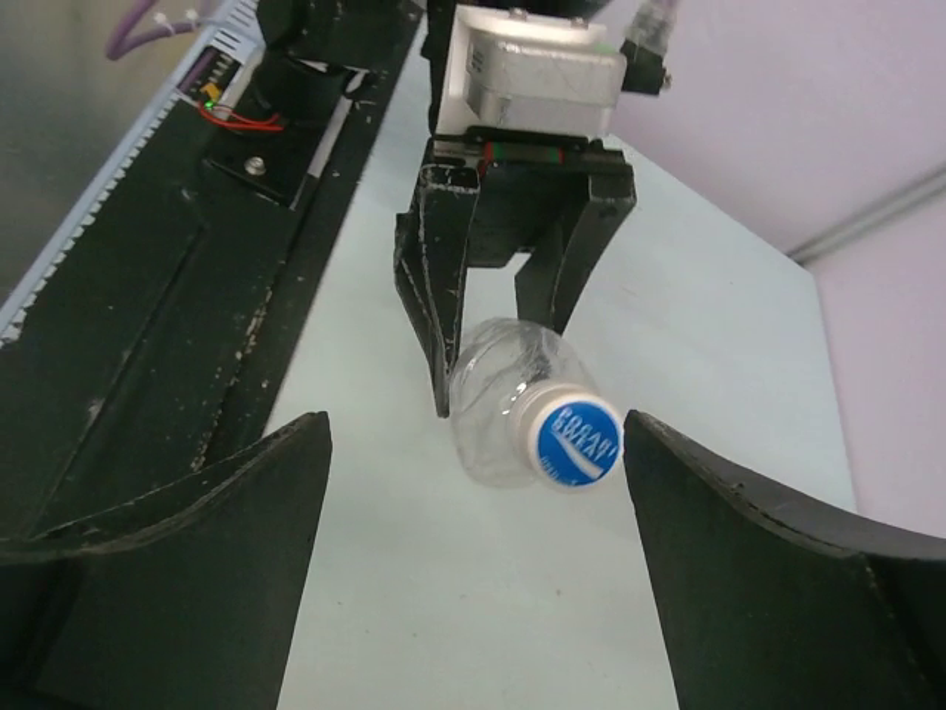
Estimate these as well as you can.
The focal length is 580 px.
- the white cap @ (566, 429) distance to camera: 16 centimetres
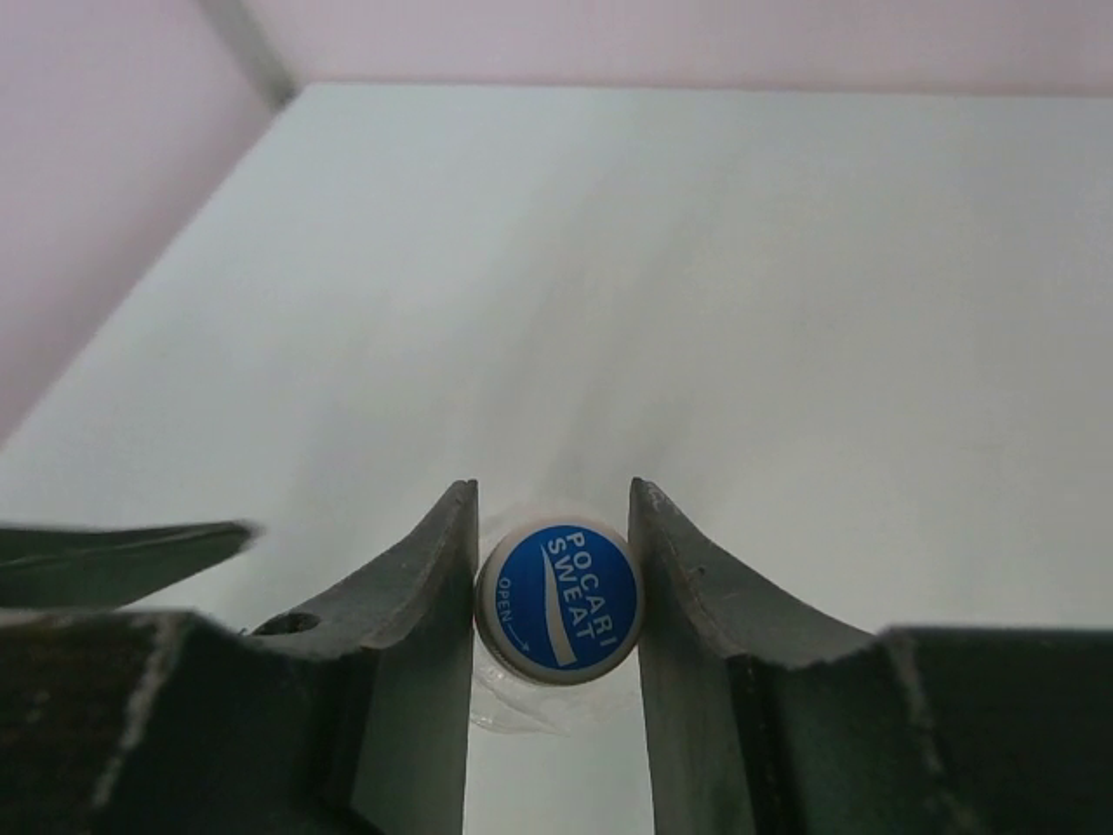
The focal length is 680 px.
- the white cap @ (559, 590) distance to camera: 12 centimetres
